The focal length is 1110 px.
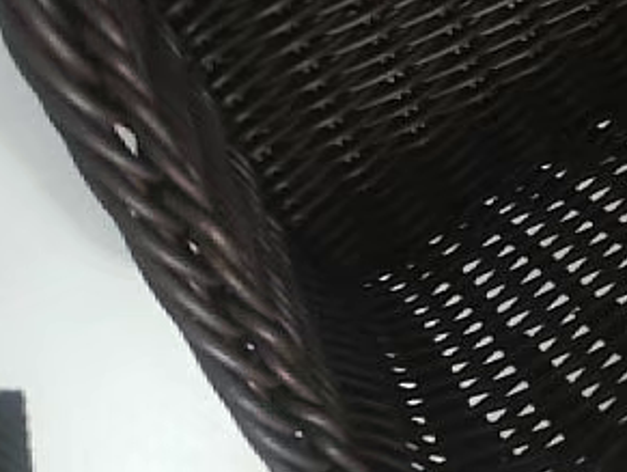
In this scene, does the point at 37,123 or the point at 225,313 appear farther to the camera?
the point at 37,123

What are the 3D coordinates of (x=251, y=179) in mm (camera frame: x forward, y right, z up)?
(317, -18, 16)

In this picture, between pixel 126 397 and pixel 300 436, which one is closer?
pixel 300 436

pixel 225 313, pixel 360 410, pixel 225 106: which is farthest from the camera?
pixel 225 106

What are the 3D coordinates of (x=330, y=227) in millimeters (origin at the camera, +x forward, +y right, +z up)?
(341, 5, 3)

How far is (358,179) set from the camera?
34.0 centimetres

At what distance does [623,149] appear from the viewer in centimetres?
35.9

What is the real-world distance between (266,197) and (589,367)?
0.342 ft

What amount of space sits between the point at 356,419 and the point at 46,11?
0.432ft

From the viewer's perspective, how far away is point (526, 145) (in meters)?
0.362

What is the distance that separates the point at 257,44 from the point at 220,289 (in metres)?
0.125

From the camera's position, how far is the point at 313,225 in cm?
33.8

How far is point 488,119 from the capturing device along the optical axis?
0.353 metres

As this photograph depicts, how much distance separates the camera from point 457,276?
34.6cm

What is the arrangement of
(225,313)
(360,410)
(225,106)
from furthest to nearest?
(225,106) → (360,410) → (225,313)

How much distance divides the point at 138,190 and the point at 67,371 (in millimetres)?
118

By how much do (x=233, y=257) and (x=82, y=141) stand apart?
3.5 cm

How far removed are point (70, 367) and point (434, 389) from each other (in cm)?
9.8

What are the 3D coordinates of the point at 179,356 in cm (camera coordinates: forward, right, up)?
(31.0, -3.7, -3.3)

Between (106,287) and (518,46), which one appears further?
(518,46)

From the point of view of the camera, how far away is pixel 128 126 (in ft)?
0.628

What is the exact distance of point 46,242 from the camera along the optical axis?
288mm

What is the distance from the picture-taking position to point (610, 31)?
0.363 m
